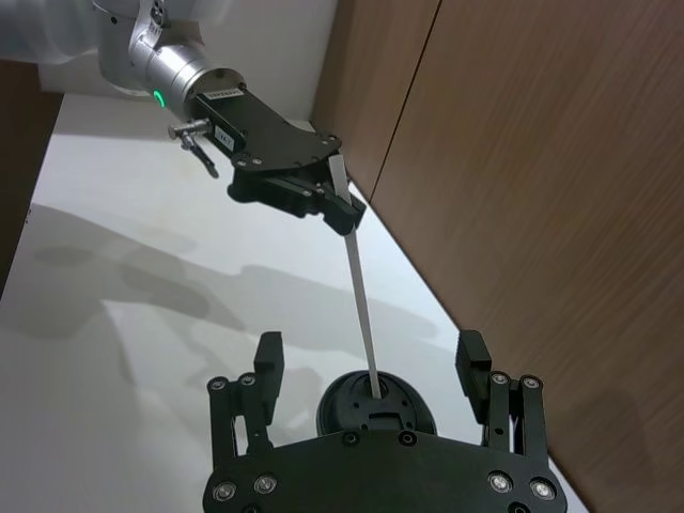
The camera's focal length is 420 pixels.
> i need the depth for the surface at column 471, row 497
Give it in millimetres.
about 105 millimetres
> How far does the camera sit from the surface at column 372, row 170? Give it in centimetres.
about 74.2 centimetres
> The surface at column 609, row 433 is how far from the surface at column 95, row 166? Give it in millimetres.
about 712 millimetres
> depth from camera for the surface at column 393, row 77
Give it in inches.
about 26.1 inches
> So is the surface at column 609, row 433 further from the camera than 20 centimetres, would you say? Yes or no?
yes
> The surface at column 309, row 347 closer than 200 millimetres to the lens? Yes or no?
no
